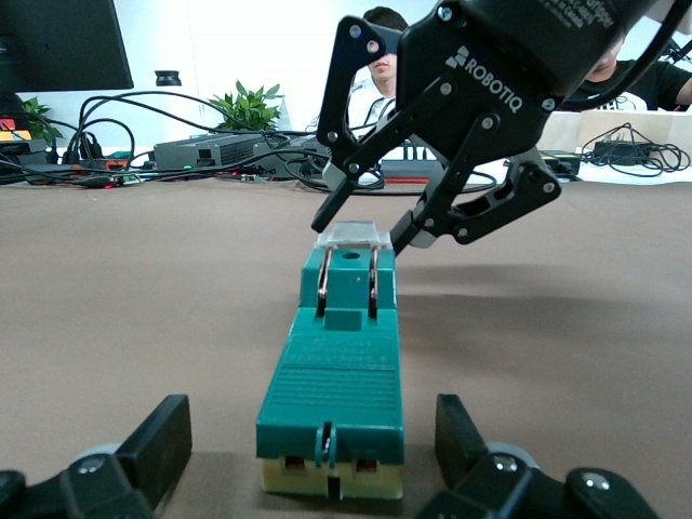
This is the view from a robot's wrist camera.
How broad is the block at (335, 369)? A rough figure will do. Answer in a sentence. Answer: The block at (335, 369) has a width of 4 centimetres.
The block at (335, 369) is how far from the camera? A rough figure will do. Answer in a sentence. Answer: Looking through the camera, the block at (335, 369) is about 14 centimetres away.
